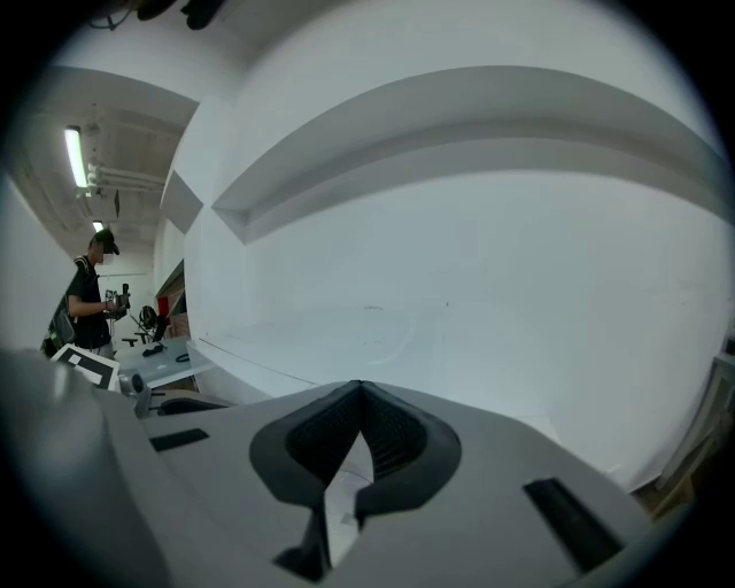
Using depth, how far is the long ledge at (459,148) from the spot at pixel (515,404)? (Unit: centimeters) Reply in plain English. Looks like 60.9 cm.
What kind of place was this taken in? It is an indoor room with plain white walls.
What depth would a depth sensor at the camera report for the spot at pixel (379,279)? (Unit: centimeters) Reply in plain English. Roughly 41.1 cm.
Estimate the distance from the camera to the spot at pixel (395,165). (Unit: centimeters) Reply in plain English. Estimated at 36.9 cm.
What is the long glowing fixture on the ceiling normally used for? It is used to light up the room.
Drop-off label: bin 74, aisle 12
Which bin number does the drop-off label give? Bin 74
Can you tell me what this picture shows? A fisheye view over a grey gripper with black fingers faces a white wall with a recessed ledge, while a person in dark clothes and a cap stands off to the left holding something.
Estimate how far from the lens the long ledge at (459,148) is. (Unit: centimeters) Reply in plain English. 30.2 cm.
